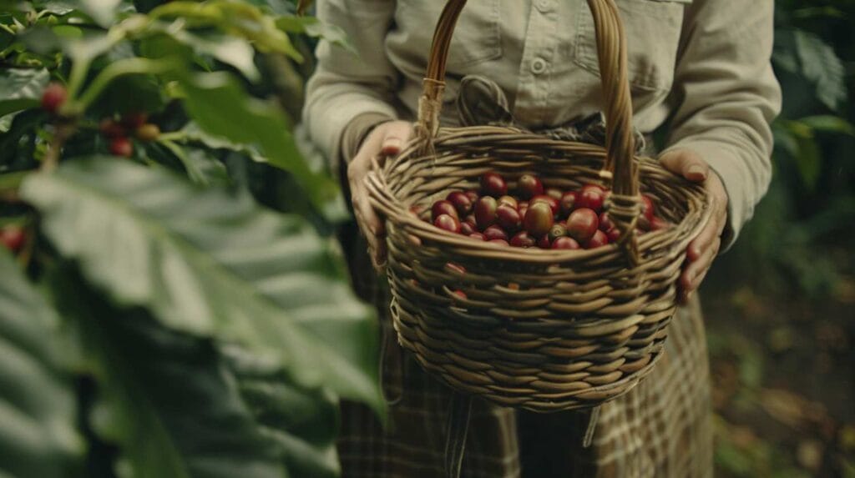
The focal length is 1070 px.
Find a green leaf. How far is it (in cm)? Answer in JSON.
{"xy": [213, 268], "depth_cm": 44.1}
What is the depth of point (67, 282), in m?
0.44
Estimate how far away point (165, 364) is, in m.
0.45
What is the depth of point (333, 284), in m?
0.46
